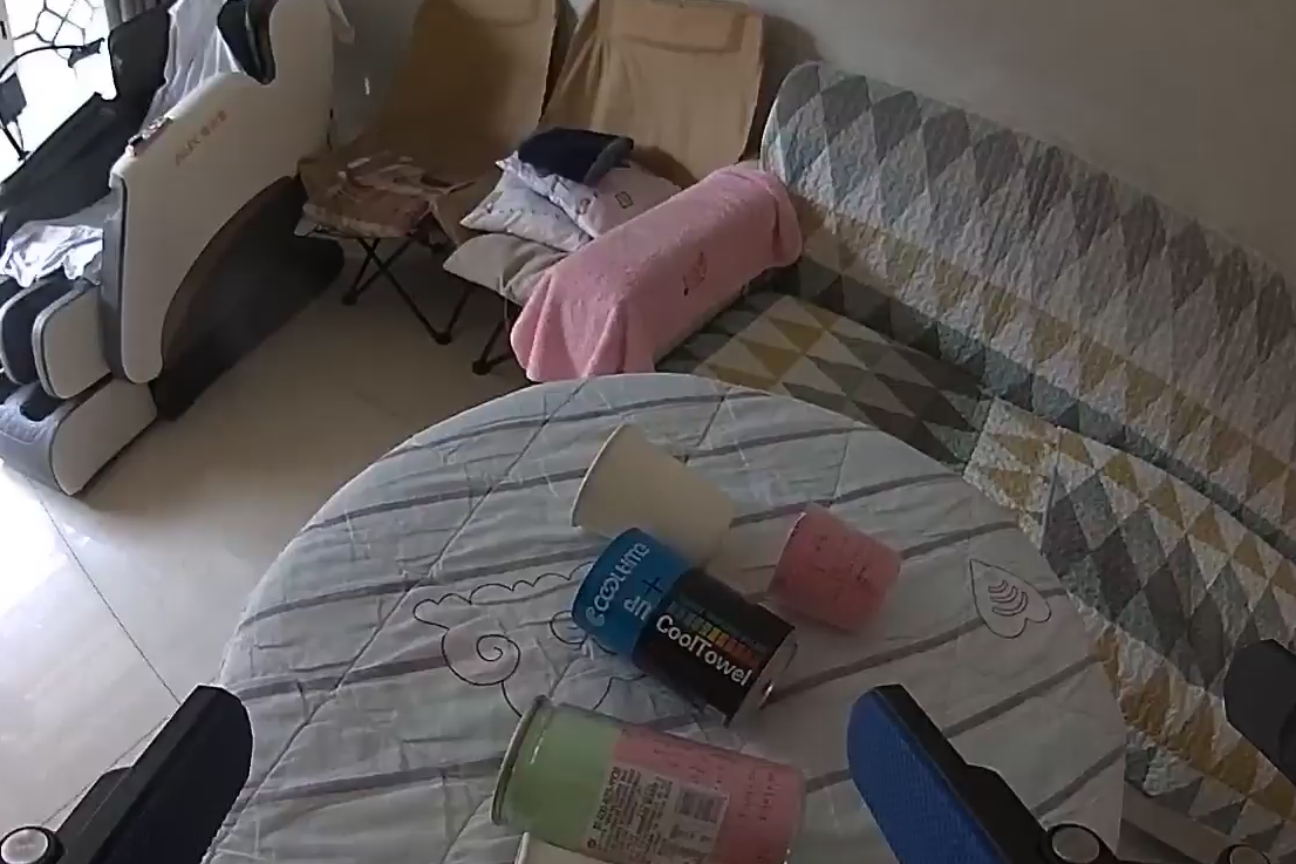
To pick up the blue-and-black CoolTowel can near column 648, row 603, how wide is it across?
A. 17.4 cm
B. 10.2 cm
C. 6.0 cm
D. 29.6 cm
C. 6.0 cm
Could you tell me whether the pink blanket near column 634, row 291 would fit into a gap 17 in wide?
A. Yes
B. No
A. Yes
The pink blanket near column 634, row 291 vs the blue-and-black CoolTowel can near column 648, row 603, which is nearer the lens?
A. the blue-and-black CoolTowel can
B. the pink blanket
A. the blue-and-black CoolTowel can
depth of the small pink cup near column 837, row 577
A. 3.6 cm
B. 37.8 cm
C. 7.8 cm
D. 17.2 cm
B. 37.8 cm
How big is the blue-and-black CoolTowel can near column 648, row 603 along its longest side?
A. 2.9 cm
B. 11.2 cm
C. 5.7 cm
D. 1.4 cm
B. 11.2 cm
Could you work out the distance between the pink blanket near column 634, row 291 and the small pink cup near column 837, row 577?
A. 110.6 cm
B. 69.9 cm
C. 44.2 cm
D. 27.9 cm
B. 69.9 cm
